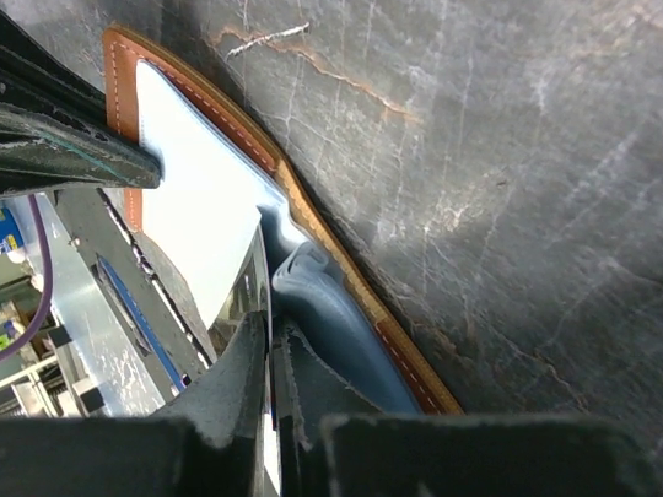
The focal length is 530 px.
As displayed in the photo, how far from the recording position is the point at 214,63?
0.132 metres

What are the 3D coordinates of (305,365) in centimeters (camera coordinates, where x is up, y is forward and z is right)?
(-2.2, 10.1, -0.5)

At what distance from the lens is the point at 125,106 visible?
0.148 m

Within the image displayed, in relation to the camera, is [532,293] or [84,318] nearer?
[532,293]

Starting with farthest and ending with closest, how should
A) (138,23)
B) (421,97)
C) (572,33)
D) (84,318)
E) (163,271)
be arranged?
(84,318) > (163,271) > (138,23) > (421,97) > (572,33)

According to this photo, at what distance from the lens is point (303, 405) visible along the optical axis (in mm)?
82

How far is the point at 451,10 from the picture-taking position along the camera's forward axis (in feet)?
0.252

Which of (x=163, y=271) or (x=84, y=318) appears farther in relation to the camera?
(x=84, y=318)

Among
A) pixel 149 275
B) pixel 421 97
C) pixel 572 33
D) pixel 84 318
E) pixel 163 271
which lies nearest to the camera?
pixel 572 33

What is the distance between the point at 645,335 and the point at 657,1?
0.041 meters

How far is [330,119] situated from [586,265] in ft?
0.176

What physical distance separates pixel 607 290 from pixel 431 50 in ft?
0.139

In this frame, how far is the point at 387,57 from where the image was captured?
3.49 inches

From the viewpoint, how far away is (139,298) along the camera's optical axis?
0.963 feet

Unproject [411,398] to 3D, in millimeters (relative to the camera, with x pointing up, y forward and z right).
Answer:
(-31, 113, 17)

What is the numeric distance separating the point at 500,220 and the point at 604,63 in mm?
27

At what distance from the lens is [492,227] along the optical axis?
0.282ft

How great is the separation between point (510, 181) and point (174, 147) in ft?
0.331

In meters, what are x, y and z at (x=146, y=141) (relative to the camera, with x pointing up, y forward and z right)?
(0.033, 0.158, -0.057)

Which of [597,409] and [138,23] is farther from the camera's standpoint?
[138,23]

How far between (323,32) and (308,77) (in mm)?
10

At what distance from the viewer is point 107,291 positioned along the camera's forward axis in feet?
1.125

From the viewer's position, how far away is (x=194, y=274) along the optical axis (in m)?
0.187
